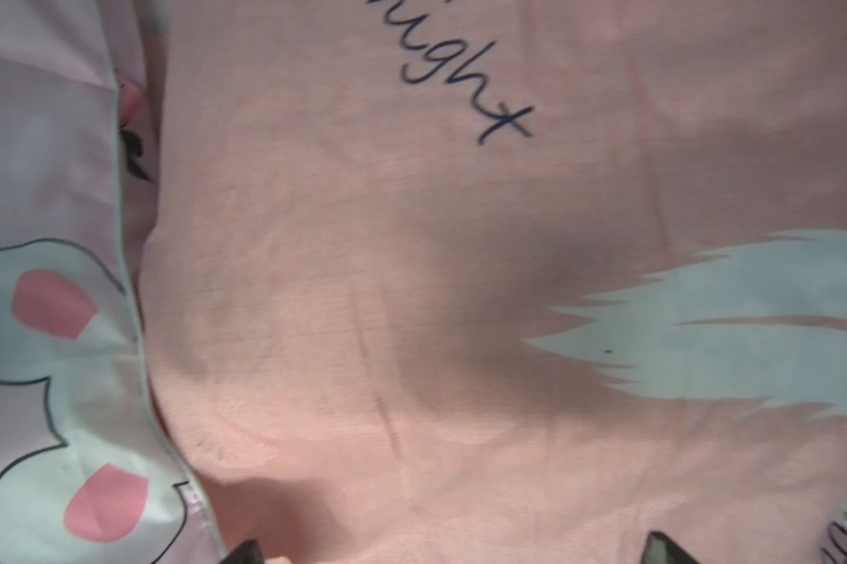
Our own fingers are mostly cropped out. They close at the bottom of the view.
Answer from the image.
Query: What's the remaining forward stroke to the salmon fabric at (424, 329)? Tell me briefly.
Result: 0.075 m more.
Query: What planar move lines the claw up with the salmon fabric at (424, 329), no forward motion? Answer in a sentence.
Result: Shift it 0.006 m left and 0.016 m up.
